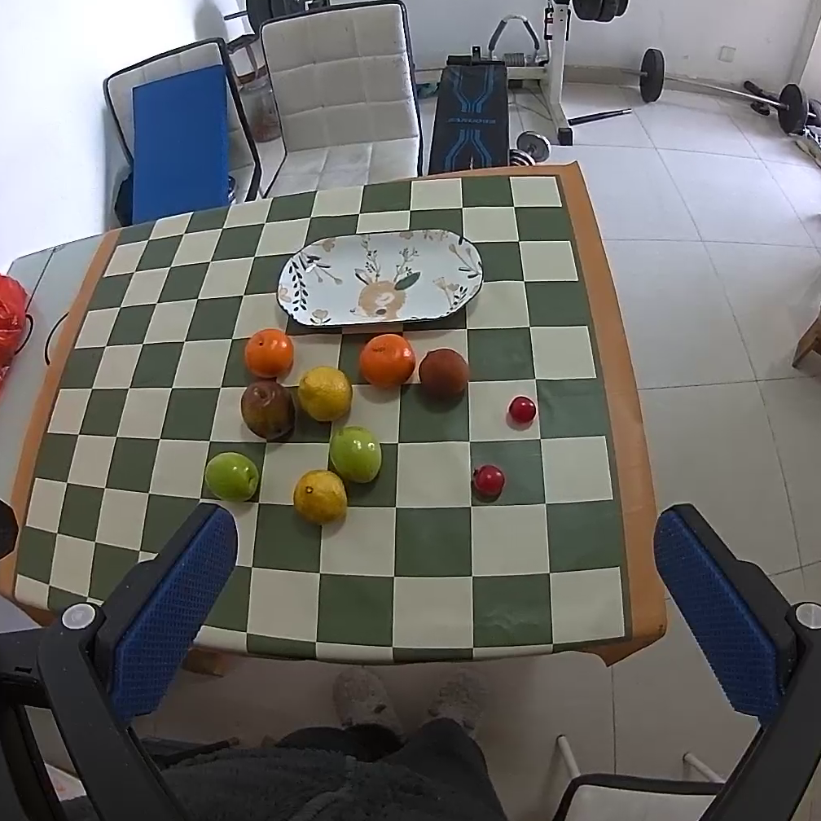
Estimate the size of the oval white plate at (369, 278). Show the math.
True size: about 27.7 cm
Opposite edges: (278, 284), (481, 271)
Size in pixels = sqrt((481 - 278)^2 + (284 - 271)^2) = 203 px
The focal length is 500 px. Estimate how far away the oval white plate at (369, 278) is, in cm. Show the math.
Distance from the camera = focal length * true size / size in pixels = 500 * 27.7 / 203 = 68.2 cm
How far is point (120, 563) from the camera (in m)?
0.490
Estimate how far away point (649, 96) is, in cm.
212.5
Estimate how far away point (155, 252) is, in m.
0.754
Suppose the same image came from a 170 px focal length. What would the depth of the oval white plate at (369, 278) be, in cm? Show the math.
Distance from the camera = focal length * true size / size in pixels = 170 * 27.7 / 203 = 23.2 cm
